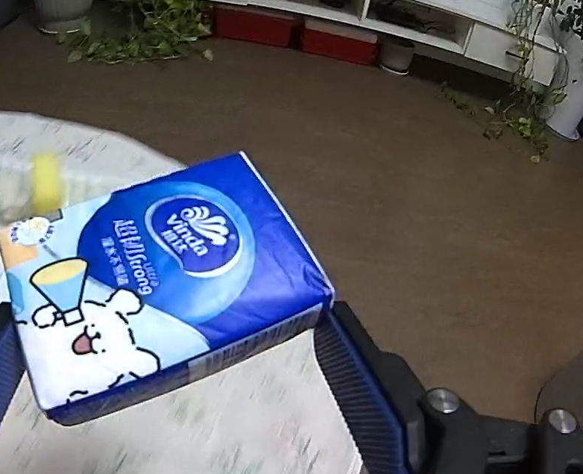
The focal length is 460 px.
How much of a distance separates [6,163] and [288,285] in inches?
16.30

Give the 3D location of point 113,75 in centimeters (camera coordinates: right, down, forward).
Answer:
(-62.7, -58.7, 148.8)

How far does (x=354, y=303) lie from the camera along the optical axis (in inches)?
41.09

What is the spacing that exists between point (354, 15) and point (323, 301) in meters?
1.936

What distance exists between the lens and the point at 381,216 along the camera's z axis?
1.270 metres

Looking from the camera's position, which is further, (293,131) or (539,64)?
(539,64)

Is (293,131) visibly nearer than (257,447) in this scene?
No

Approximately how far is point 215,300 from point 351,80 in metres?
1.873

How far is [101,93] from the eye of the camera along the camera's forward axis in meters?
1.390

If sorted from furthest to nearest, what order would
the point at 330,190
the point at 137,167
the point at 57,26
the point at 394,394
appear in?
the point at 57,26
the point at 330,190
the point at 137,167
the point at 394,394

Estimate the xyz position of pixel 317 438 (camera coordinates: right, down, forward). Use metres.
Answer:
(0.026, 0.149, 0.320)

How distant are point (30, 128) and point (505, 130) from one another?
1959 millimetres

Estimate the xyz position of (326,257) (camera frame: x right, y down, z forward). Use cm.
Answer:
(8.6, 4.9, 112.1)

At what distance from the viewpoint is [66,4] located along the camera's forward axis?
153.9 centimetres

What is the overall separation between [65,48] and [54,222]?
1833 millimetres

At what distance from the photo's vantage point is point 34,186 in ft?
1.123

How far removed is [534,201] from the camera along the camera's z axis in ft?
5.085

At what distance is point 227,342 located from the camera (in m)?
0.099

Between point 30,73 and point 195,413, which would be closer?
point 195,413

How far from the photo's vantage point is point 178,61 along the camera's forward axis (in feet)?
5.395

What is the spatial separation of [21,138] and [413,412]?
0.540 metres

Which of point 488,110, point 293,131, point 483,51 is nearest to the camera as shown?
point 293,131

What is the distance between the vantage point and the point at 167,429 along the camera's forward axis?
29.9cm
